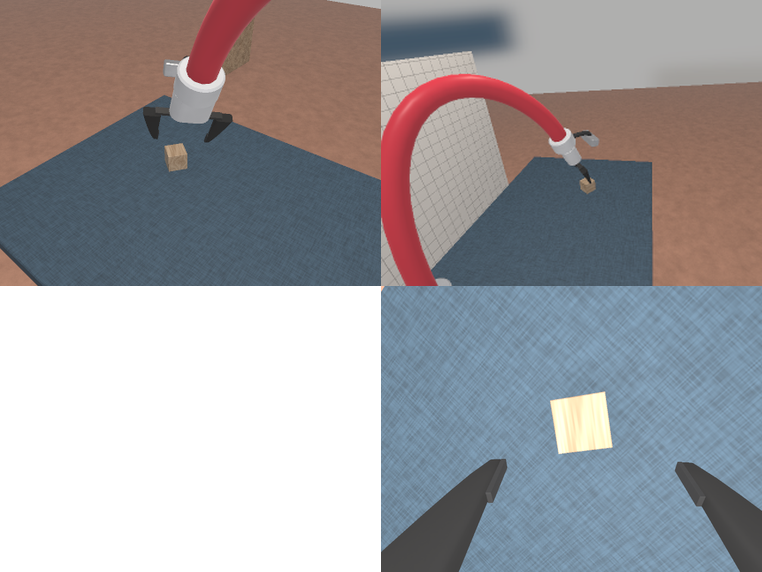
Report the depth value at the block at (581, 423).
roughly 5.8 inches

Pixel (740, 467) to the block at (581, 423), how far?
roughly 5.2 inches

Using depth, how far is pixel (408, 361) from pixel (550, 515)?
roughly 7.6 inches

How long would a straight line from pixel (634, 323) to pixel (620, 367) be?
roughly 1.4 inches

